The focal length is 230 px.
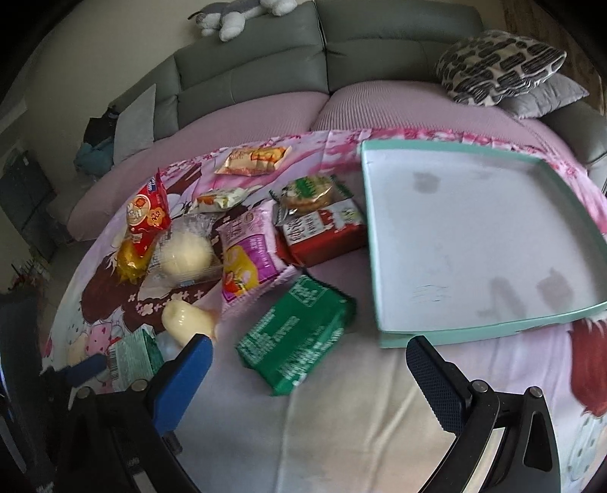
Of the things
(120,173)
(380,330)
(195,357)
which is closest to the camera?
(195,357)

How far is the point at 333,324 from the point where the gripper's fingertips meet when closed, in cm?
1.6

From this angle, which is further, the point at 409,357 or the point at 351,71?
the point at 351,71

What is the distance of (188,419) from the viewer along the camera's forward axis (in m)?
0.13

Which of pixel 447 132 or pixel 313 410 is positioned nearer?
pixel 313 410

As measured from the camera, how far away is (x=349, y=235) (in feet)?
0.58

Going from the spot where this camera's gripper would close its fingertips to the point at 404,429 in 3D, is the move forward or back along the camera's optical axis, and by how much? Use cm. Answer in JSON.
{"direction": "back", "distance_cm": 2.6}

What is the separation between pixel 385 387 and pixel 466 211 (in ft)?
0.60

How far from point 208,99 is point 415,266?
115.7cm

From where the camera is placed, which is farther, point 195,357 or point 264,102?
point 264,102

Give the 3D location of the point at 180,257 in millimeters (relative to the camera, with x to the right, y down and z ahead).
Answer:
(-116, -9, 190)

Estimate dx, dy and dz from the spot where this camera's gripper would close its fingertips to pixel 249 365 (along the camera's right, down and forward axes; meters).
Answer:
(-0.037, 0.023, 0.002)

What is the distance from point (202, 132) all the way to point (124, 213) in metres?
0.42

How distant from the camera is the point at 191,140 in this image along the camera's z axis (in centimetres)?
59.5

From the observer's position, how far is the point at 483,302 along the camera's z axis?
0.14 m

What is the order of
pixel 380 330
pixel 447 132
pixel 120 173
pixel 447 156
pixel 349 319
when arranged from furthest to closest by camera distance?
pixel 120 173 > pixel 447 132 > pixel 447 156 > pixel 349 319 > pixel 380 330

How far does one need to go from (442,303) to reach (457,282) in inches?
0.90

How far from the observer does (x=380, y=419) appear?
0.11 m

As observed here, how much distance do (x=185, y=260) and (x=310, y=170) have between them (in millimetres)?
191

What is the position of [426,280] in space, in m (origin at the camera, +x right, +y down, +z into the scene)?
(0.089, 0.009, 0.159)

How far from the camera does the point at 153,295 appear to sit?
0.713ft

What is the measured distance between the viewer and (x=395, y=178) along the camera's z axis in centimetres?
23.7

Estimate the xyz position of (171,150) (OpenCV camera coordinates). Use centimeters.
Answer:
(-44.9, -38.7, 60.1)

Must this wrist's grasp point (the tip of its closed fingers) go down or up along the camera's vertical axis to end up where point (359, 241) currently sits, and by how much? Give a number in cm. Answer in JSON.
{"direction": "up", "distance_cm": 5.8}

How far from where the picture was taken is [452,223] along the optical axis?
184mm

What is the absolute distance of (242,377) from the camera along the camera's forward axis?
5.84 inches

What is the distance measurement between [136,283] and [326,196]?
0.25 metres
